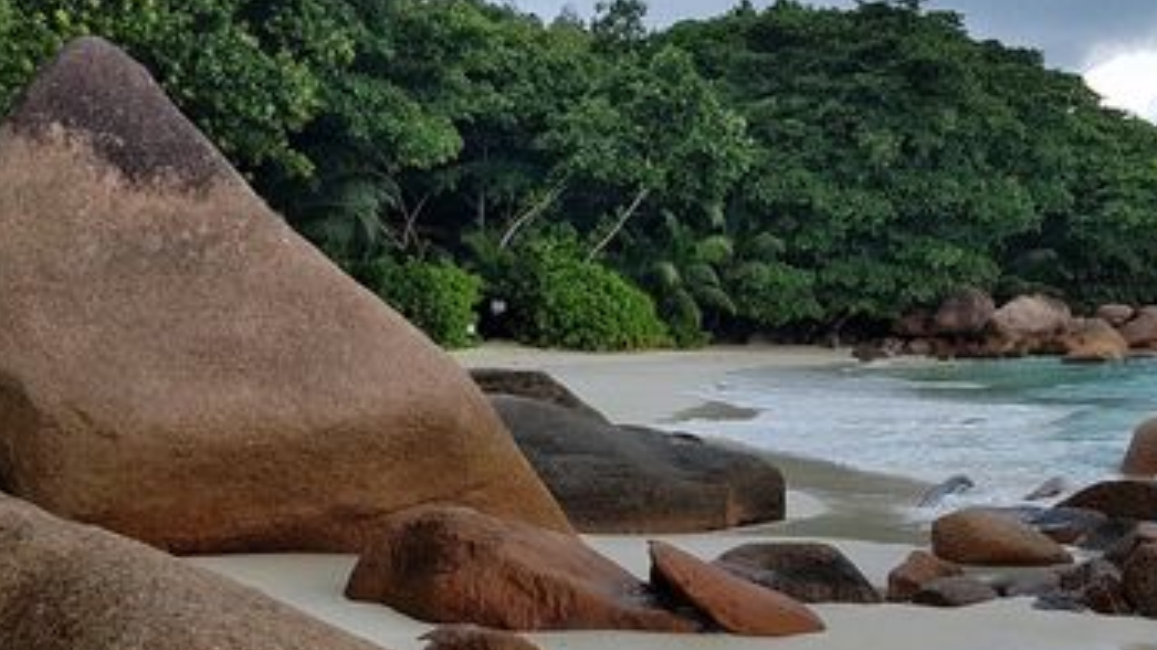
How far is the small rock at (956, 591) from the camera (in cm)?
670.1
